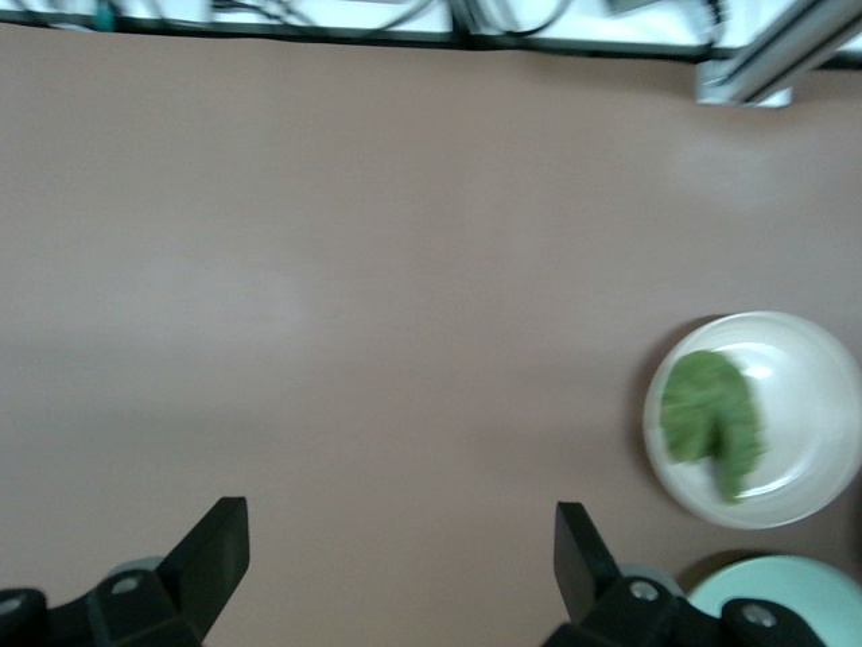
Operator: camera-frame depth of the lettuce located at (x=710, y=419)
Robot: 47.5 centimeters
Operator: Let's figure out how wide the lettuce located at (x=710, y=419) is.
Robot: 10.5 centimeters
